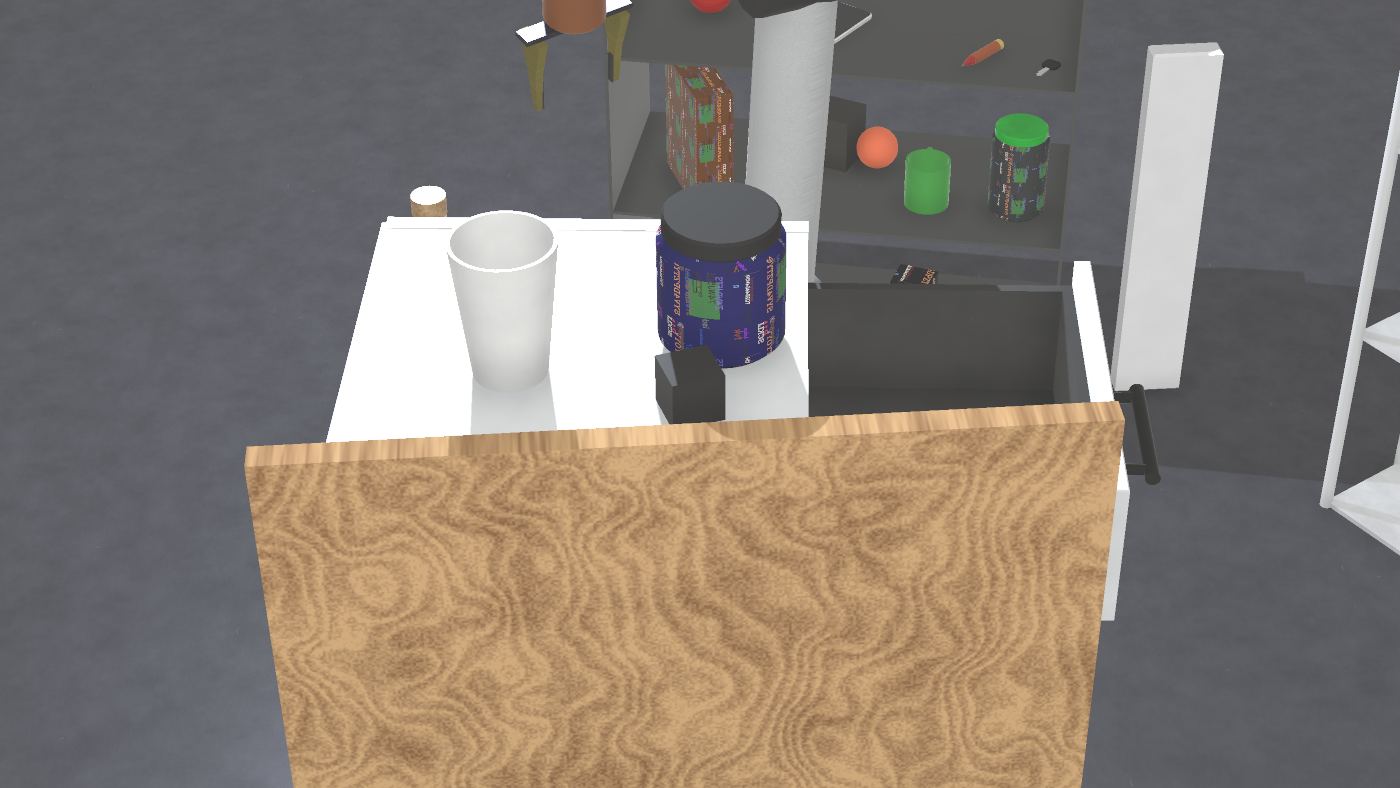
**Question:** In the actual world, point (616, 50) is how far from the jar near (722, 272)?
**Answer:** 3.3 ft

**Question:** Given point (941, 346) and the block near (690, 386), return the one closer to the camera.
**Answer:** The block near (690, 386)

**Question:** I want to know how far the cup near (505, 295) is from the camera.
**Answer:** 5.2 ft

**Question:** What's the distance to the jar near (722, 272) from the camera position?
**Answer:** 5.3 ft

**Question:** Looking at this photo, what's the depth of point (793, 207)?
**Answer:** 6.9 ft

